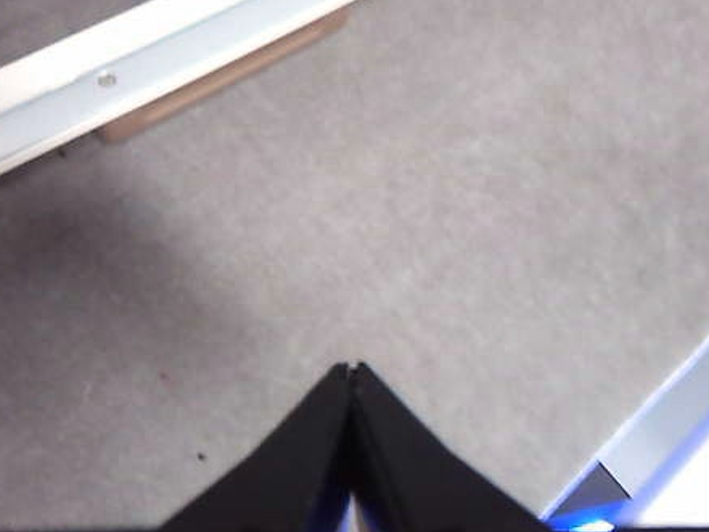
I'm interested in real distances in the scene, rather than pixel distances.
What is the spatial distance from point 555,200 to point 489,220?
1.52 inches

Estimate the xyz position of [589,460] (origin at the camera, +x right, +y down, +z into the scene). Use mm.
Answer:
(104, 86, 328)

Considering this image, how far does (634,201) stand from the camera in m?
0.38

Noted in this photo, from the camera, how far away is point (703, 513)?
330 mm

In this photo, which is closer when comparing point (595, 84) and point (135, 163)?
point (135, 163)

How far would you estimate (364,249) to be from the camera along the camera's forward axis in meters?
0.34

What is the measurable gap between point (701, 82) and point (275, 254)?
0.26 metres

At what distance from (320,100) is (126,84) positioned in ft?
0.34

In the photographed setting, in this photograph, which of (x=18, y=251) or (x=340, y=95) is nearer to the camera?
(x=18, y=251)

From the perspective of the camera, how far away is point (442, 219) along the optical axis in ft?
1.16

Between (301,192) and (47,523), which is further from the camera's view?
(301,192)

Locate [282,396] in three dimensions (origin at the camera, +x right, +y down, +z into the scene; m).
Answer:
(-0.031, 0.055, 0.312)

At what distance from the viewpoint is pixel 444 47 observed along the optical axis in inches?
15.21

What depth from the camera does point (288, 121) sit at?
355mm

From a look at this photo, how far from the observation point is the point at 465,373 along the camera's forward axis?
0.33 m

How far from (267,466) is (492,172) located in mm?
295

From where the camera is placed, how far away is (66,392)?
0.973ft

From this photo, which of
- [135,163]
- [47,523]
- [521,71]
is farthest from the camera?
[521,71]

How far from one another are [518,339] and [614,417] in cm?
5.5

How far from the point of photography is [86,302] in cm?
31.0

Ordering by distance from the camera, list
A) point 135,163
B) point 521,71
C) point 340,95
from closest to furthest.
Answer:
1. point 135,163
2. point 340,95
3. point 521,71

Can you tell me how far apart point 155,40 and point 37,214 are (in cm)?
9.2

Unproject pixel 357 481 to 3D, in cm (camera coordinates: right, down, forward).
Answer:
(0.0, 3.3, 11.3)
